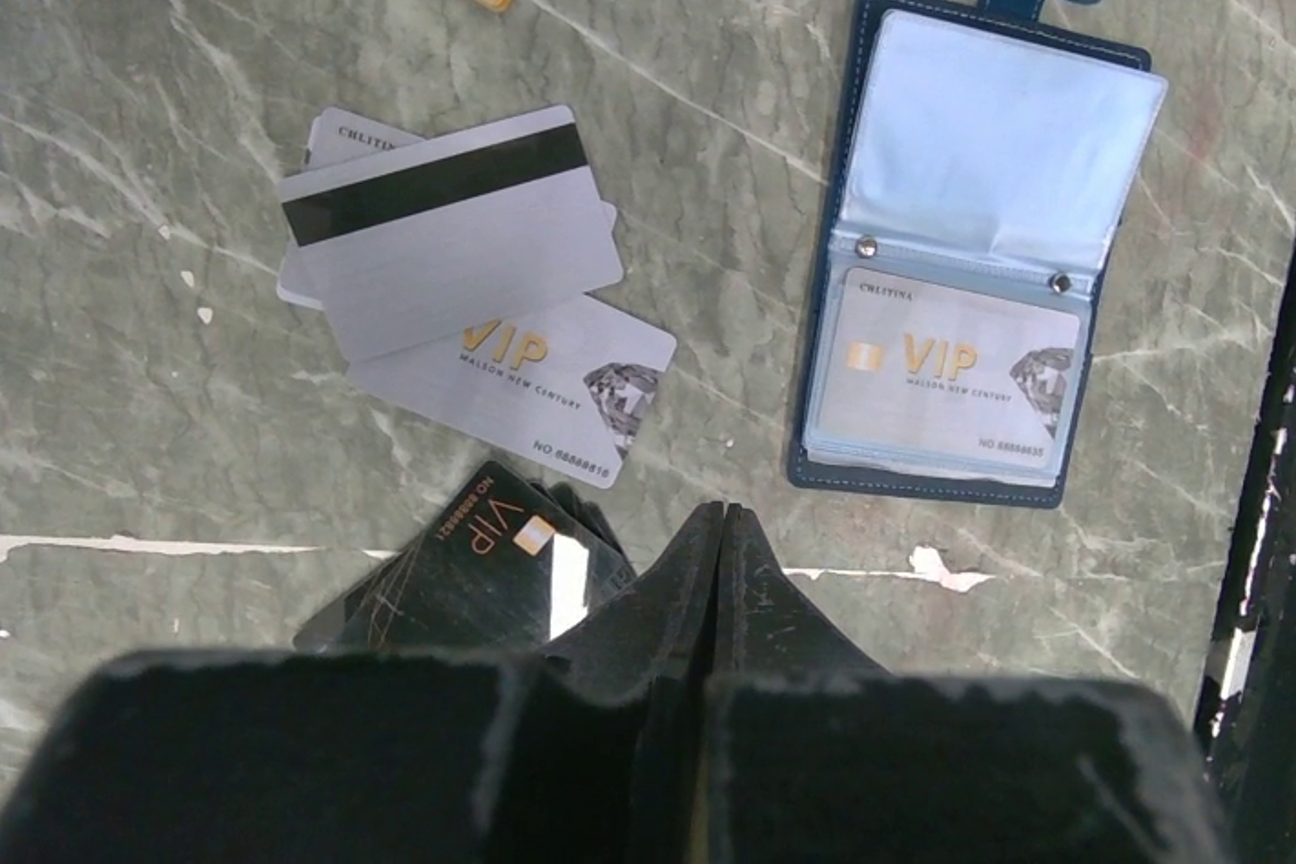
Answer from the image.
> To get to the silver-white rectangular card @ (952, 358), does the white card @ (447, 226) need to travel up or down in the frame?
Down.
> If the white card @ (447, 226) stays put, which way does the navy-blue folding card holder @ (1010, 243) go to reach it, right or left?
Left.
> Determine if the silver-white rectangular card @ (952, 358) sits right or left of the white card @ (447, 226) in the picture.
Right.
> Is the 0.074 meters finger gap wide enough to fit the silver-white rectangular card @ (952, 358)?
Yes.
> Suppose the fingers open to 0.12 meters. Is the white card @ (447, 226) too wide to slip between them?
No.
